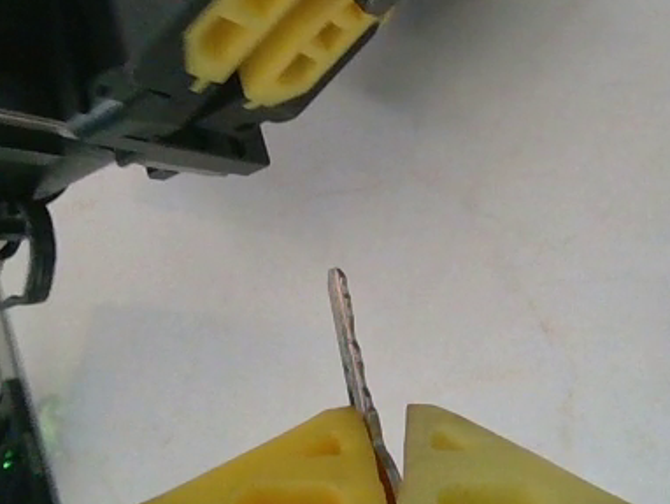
Give the depth of the point at x=479, y=222 relative to the camera. Measure in inches. Reply in plain English.
=> From the viewpoint of this photo, the point at x=479, y=222 is 7.6 inches away.
Give the depth of the point at x=465, y=345 relative to the camera. Measure in inches. Reply in plain English.
=> From the viewpoint of this photo, the point at x=465, y=345 is 7.5 inches away.
Give the depth of the point at x=625, y=88 relative to the camera. Measure in inches. Reply in plain English.
=> From the viewpoint of this photo, the point at x=625, y=88 is 6.4 inches away.
